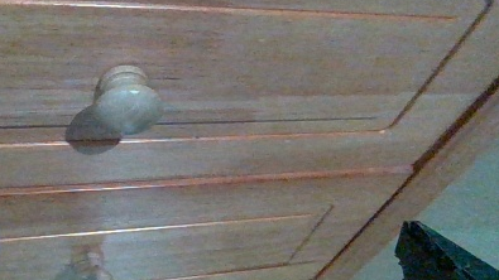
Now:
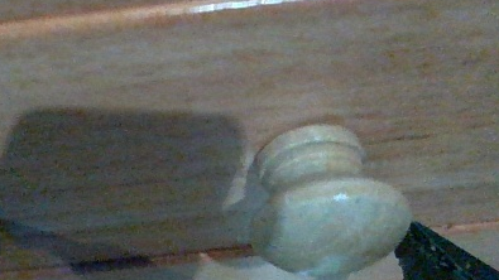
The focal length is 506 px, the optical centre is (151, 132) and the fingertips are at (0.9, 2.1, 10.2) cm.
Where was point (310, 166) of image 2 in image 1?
[122, 81]
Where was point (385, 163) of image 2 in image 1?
[160, 91]
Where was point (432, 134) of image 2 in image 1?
[180, 78]
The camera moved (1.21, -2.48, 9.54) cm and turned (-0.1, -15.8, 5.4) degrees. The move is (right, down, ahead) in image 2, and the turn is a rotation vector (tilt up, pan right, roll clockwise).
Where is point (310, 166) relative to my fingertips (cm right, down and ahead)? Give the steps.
In image 1: (122, 81)
Lens distortion: small
Without the rotation = (122, 81) rotated by (0.1, 15.8, -5.4) degrees = (258, 75)
Disparity in y = 75 − 166 = -91 px
Pixels from centre = 75 − 132 = -57 px
Depth = (focal length × move down − pixels from centre × move ahead) ÷ disparity = (506 × (-2.48) − (-57) × 9.54) ÷ (-91) = (-1254.88 − (-543.78)) ÷ (-91) = -711.1 ÷ (-91) = 7.8 cm
Right of the camera = (x − centre x) × depth ÷ focal length = (310 − 151) × 7.8 ÷ 506 = 2.5 cm
Down from the camera = (y − centre y) × depth ÷ focal length = (166 − 132) × 7.8 ÷ 506 = 0.5 cm
Offset = (right, down, depth) − fingertips = (2.5, 0.5, 7.8) − (0.9, 2.1, 10.2) = (1.6, -1.6, -2.4) cm
Would the fingertips close on that exact spot? no
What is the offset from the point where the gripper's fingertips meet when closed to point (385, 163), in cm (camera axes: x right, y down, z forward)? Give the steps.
In image 1: (160, 91)
Lens distortion: small
Without the rotation = (160, 91) rotated by (0.1, 15.8, -5.4) degrees = (300, 81)
Disparity in x = 300 − 385 = -85 px
Pixels from centre = 300 − 151 = 149 px
Depth = (focal length × move right − pixels from centre × move ahead) ÷ disparity = (506 × 1.21 − 149 × 9.54) ÷ (-85) = (612.26 − 1421.46) ÷ (-85) = -809.2 ÷ (-85) = 9.5 cm
Right of the camera = (x − centre x) × depth ÷ focal length = (385 − 151) × 9.5 ÷ 506 = 4.4 cm
Down from the camera = (y − centre y) × depth ÷ focal length = (163 − 132) × 9.5 ÷ 506 = 0.6 cm
Offset = (right, down, depth) − fingertips = (4.4, 0.6, 9.5) − (0.9, 2.1, 10.2) = (3.5, -1.5, -0.7) cm
Would the fingertips close on that exact spot? maybe
